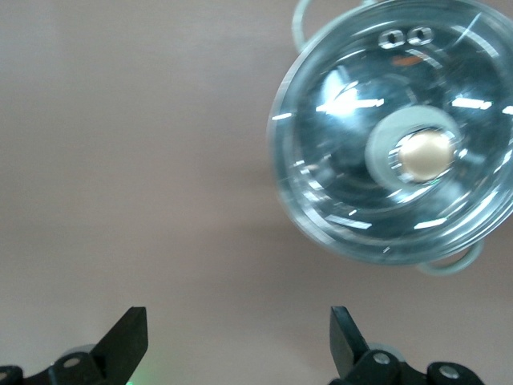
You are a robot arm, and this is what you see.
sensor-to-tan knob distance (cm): 21.9
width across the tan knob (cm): 3.6
